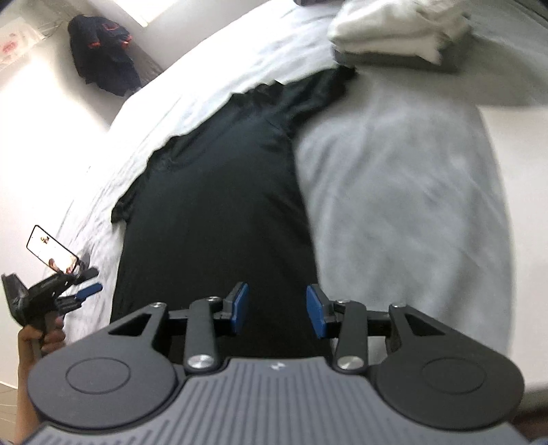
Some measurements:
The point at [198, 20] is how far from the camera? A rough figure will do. Roughly 175 centimetres from the viewpoint.
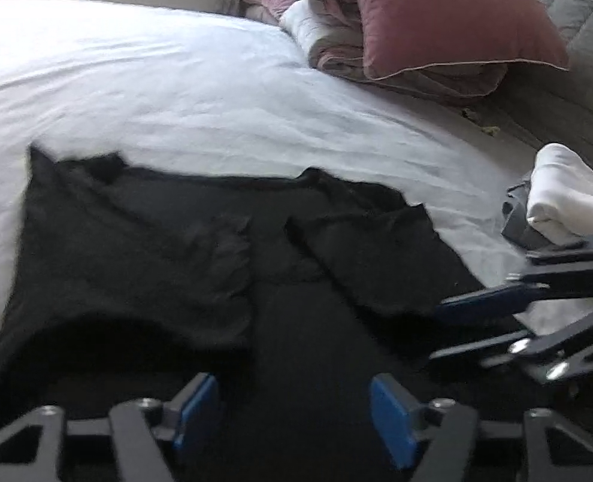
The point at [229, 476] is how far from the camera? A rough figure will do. Roughly 15 centimetres from the viewpoint.
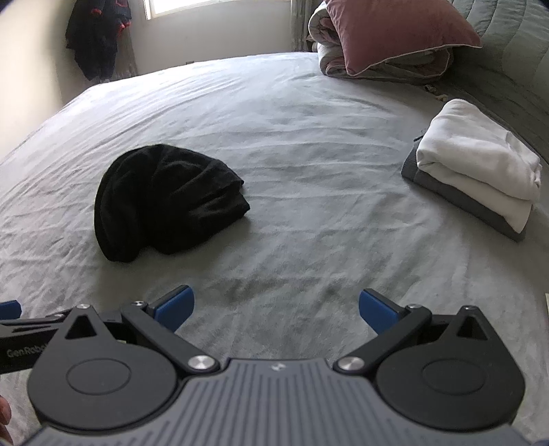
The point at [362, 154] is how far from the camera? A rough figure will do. Roughly 35 centimetres from the viewpoint.
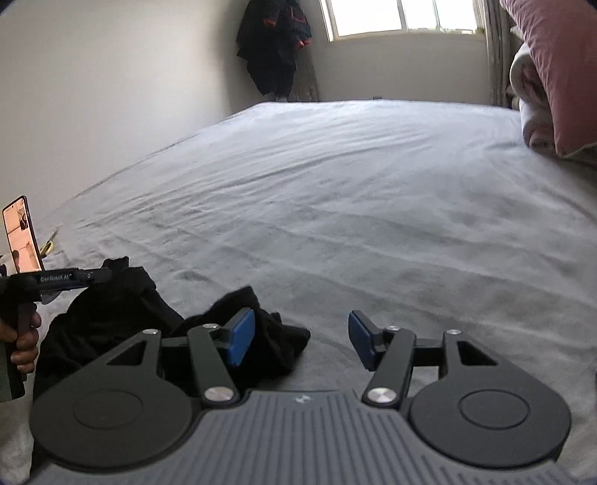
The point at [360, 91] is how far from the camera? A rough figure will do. Roughly 208 centimetres from the viewpoint.
